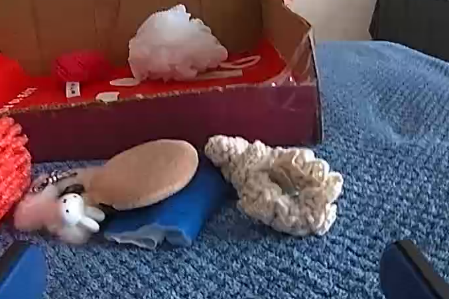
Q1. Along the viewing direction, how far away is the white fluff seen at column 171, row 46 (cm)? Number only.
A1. 37

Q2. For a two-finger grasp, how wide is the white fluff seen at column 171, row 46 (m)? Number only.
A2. 0.09

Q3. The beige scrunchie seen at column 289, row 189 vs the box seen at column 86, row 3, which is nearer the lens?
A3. beige scrunchie

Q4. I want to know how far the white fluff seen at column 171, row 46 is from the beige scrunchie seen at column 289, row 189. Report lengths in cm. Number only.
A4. 23

